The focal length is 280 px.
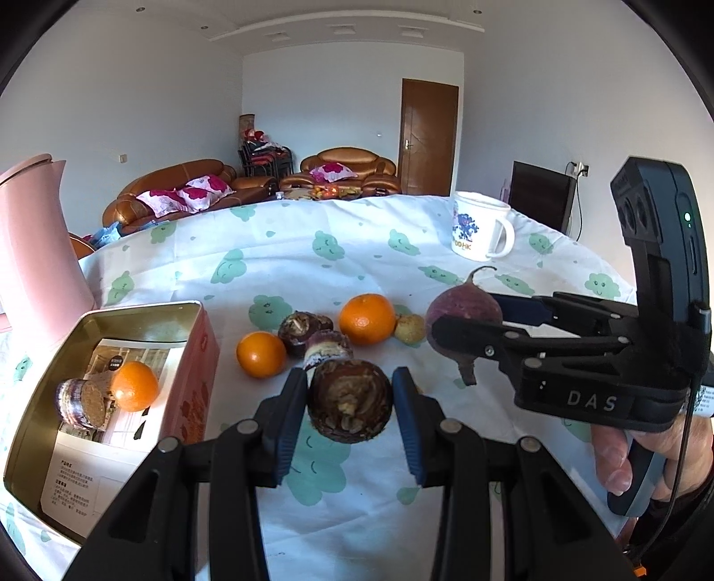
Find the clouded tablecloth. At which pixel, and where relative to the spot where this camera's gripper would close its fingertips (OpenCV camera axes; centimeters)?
(357, 251), offset (1.2, -11.5, 27.0)

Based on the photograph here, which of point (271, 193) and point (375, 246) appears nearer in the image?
point (375, 246)

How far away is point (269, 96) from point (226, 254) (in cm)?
458.8

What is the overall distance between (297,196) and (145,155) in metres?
1.89

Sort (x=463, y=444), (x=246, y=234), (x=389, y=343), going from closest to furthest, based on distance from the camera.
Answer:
(x=463, y=444) < (x=389, y=343) < (x=246, y=234)

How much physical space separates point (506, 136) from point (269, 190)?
2876 mm

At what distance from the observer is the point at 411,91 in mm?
3135

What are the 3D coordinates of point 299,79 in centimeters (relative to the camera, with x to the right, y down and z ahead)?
(-78.3, -355.5, 314.4)

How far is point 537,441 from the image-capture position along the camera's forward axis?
2.43 inches

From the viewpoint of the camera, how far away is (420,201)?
0.48m

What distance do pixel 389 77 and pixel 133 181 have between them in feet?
12.25

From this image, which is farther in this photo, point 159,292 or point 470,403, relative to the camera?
point 159,292

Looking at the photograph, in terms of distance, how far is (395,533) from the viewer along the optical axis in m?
0.10

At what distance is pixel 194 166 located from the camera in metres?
2.54

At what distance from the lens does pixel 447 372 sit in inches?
8.08

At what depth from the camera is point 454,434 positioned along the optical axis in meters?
0.07

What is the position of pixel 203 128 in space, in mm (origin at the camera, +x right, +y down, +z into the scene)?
(-1974, -2405, 2728)

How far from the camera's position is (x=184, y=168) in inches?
93.81
